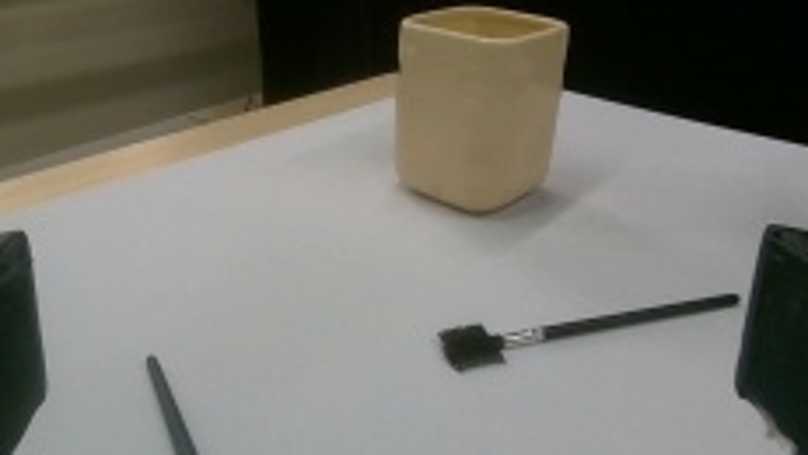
(1) Depth reading at the cream square cup?
Solution: roughly 435 mm
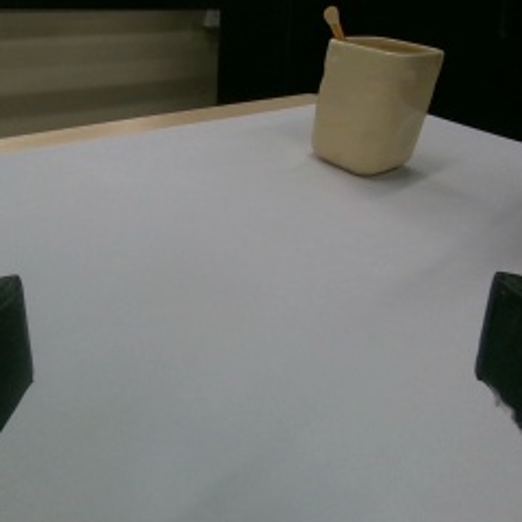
(2) Depth reading at the cup?
Solution: roughly 404 mm
